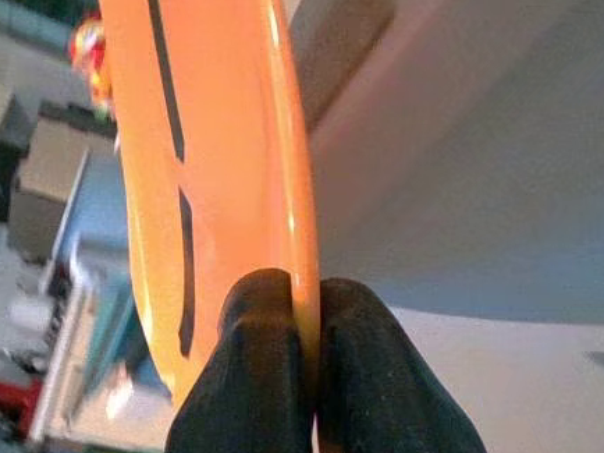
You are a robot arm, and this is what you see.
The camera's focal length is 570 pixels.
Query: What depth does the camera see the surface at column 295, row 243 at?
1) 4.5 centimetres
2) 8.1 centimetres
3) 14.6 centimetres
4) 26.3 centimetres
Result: 2)
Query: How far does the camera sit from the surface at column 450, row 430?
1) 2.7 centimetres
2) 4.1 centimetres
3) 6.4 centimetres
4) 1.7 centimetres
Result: 3)
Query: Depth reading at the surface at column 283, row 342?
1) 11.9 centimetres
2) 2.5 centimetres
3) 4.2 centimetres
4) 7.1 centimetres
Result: 4)
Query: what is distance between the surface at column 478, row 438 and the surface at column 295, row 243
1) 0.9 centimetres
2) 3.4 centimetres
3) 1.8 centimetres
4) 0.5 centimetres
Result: 2)
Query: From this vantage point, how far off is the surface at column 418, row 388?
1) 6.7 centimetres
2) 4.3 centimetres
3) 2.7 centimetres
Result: 1)
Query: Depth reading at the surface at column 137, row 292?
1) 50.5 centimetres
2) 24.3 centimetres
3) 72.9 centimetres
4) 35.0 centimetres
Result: 2)
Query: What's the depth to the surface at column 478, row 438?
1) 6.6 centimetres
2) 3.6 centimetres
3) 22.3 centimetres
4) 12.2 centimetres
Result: 1)
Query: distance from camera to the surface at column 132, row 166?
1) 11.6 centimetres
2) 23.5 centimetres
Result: 2)
